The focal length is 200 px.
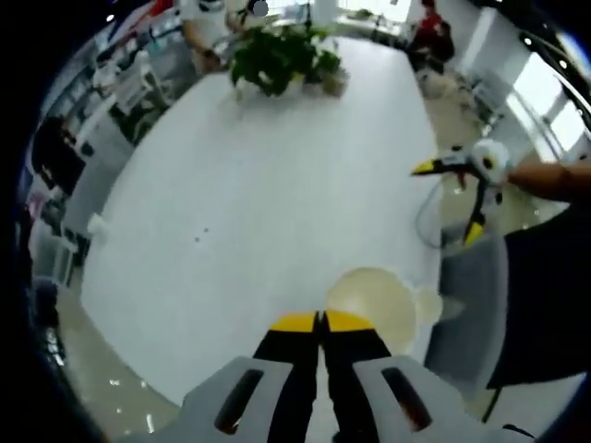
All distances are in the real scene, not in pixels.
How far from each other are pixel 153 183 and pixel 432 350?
3.265 ft

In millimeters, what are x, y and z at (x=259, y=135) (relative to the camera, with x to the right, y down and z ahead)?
(-181, -297, 565)

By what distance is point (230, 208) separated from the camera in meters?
0.470

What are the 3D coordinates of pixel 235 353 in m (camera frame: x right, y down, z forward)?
(-0.180, 0.282, 0.347)

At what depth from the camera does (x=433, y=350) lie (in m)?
0.366

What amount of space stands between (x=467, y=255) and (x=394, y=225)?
0.235 m

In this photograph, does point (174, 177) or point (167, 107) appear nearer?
point (174, 177)

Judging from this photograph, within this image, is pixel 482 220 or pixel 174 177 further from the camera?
pixel 174 177

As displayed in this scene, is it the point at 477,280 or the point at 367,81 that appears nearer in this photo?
the point at 477,280

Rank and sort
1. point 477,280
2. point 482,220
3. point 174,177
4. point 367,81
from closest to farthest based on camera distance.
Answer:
point 482,220, point 477,280, point 174,177, point 367,81

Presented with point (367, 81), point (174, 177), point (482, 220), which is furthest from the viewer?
point (367, 81)

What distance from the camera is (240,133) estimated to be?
1.867 feet

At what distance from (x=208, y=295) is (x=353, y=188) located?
0.452 meters

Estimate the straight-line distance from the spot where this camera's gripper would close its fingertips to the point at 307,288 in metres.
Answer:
0.298

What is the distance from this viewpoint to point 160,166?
0.519 m

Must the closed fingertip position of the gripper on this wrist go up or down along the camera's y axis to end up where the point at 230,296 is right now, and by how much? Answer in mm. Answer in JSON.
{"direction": "down", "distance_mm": 106}

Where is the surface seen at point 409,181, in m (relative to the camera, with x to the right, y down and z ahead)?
(0.276, -0.136, 0.524)

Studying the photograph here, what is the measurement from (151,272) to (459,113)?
3710mm

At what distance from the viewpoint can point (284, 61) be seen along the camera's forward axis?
414mm

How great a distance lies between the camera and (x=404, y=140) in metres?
0.587

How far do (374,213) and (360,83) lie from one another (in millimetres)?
689

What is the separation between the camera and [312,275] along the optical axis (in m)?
0.421

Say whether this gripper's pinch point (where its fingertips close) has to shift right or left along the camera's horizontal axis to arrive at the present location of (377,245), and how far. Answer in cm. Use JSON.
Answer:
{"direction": "right", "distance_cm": 14.8}

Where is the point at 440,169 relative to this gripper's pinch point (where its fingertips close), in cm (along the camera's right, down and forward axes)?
(23.2, -15.8, 17.6)

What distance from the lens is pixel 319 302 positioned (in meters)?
0.401

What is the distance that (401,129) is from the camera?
23.97 inches

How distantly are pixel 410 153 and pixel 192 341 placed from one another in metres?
0.834
